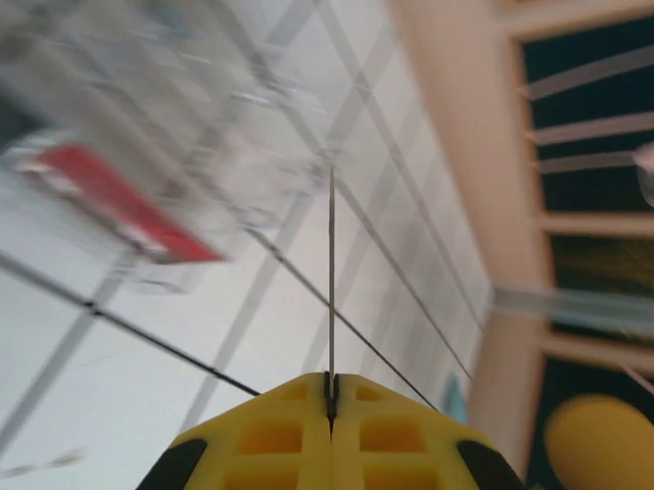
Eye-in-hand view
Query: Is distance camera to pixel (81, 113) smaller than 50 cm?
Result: Yes
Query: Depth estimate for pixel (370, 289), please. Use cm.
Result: 44.6 cm
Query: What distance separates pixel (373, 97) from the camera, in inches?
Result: 16.6 in
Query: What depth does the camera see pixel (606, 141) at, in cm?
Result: 49.9 cm
